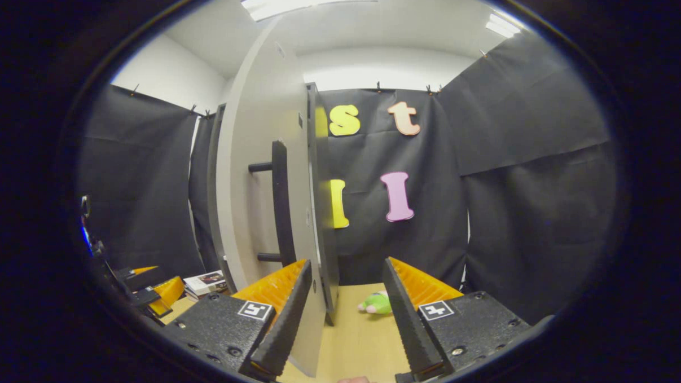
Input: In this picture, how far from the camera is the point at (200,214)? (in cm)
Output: It's 96.3 centimetres away.
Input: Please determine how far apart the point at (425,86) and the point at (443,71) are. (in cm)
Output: Close to 41.1 centimetres.
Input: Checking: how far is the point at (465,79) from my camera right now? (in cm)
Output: About 64.3 centimetres from the camera.
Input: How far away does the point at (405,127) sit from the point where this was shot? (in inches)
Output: I'd estimate 39.0 inches.
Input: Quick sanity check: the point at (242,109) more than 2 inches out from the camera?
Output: Yes.
